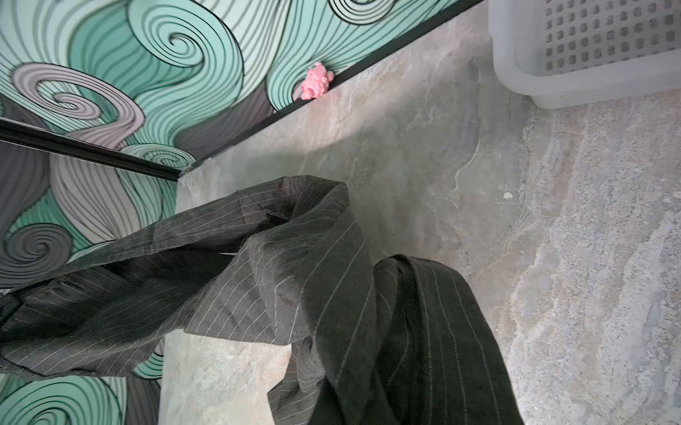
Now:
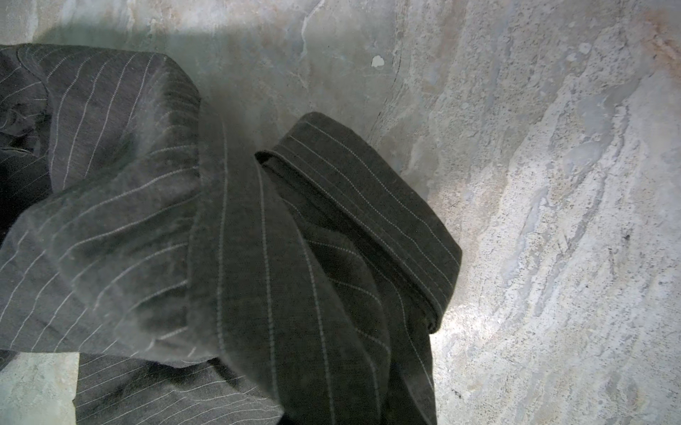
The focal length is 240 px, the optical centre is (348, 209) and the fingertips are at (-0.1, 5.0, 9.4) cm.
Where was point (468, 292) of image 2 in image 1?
[598, 369]
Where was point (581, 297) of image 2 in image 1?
out of view
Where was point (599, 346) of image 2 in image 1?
out of view
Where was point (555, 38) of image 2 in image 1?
[649, 187]
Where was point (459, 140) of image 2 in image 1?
[576, 248]
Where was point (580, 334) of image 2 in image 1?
out of view
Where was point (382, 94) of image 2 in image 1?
[512, 214]
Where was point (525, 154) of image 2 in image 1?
[637, 263]
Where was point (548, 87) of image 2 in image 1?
[650, 218]
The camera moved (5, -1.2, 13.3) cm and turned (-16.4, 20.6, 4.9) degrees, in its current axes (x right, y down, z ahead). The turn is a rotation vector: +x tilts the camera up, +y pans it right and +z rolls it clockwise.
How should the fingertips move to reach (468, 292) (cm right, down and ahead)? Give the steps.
In image 1: (598, 369)
Lens distortion: small, but non-square pixels can throw off triangulation
Depth by eye ≈ 17.2 cm
Right of the camera ≈ 8.6 cm
Down from the camera ≈ 5.6 cm
From the fingertips = (right, down, depth) − fingertips = (8.6, 5.6, 17.2) − (-0.1, 5.0, 9.4) = (8.7, 0.6, 7.8) cm
If I closed now, would that point be between the fingertips? no
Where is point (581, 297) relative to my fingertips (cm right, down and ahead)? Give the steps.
In image 1: out of view, so can't triangulate
Depth by eye ≈ 15.8 cm
Right of the camera ≈ 15.4 cm
Down from the camera ≈ 5.5 cm
From the fingertips = (right, down, depth) − fingertips = (15.4, 5.5, 15.8) − (-0.1, 5.0, 9.4) = (15.5, 0.5, 6.4) cm
If I closed now, would that point be between the fingertips? no
